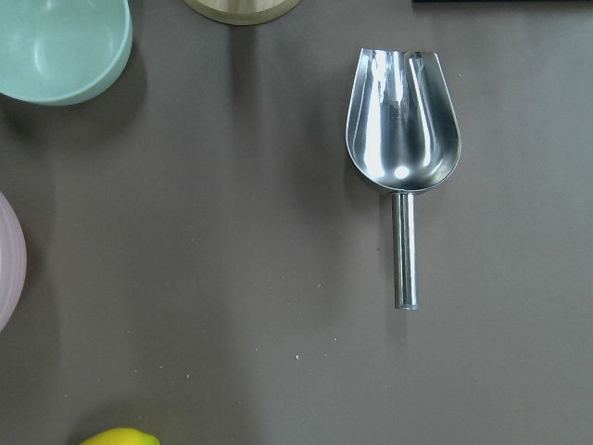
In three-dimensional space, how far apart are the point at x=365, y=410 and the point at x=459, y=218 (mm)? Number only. 193
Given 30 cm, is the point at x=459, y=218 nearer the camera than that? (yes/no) No
